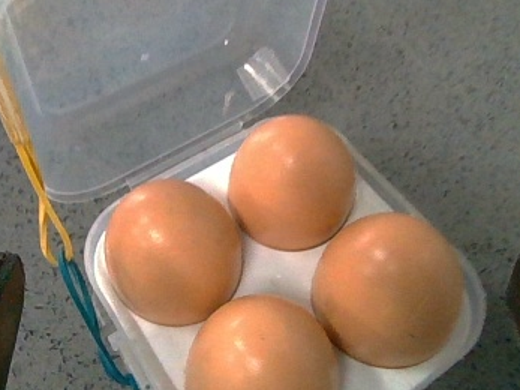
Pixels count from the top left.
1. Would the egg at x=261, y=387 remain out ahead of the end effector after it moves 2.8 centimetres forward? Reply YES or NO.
NO
